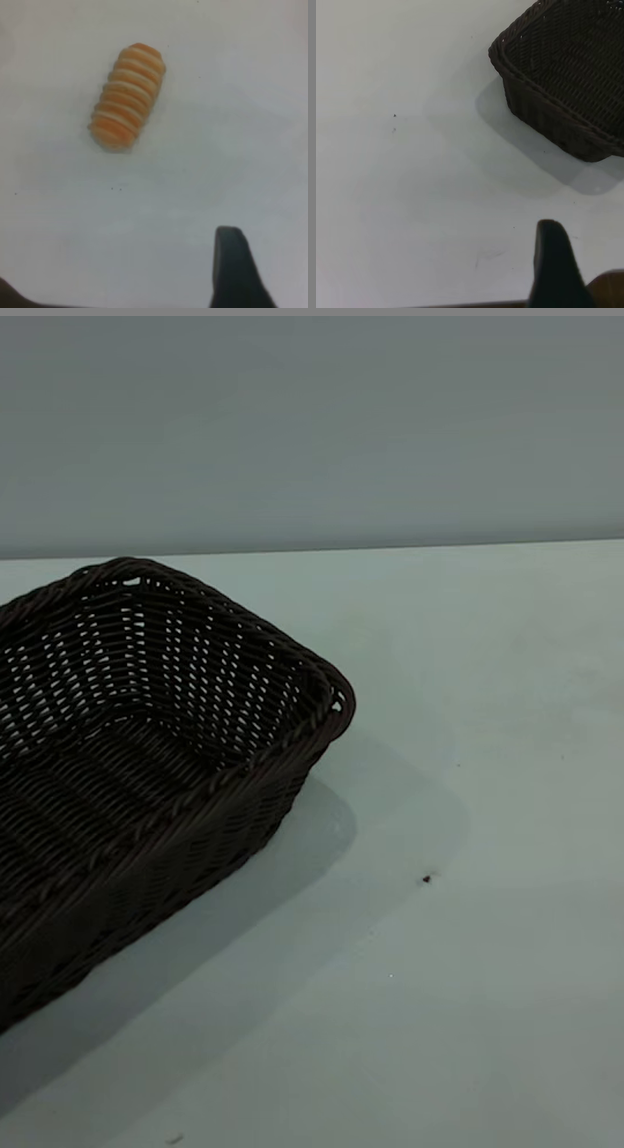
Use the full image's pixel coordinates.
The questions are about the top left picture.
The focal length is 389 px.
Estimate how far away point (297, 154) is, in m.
0.478
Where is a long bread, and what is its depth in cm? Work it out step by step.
Location: (128, 95)
Edge pixels: (104, 86), (152, 108)
Apparent size = sqrt((152 - 104)^2 + (108 - 86)^2) = 53 px
True size: about 6.3 cm
Depth = focal length * true size / apparent size = 389 * 6.3 / 53 = 46.2 cm
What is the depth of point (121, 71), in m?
0.471
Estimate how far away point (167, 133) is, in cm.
48.2
